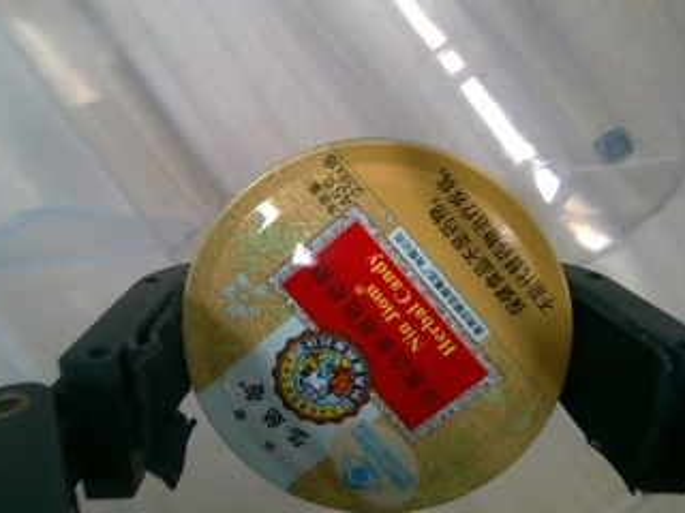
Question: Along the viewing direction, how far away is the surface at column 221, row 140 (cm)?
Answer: 16.1

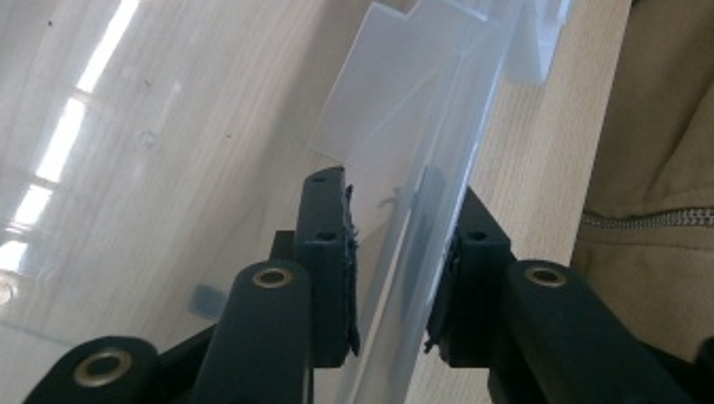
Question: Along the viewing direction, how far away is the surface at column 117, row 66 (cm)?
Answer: 16.1

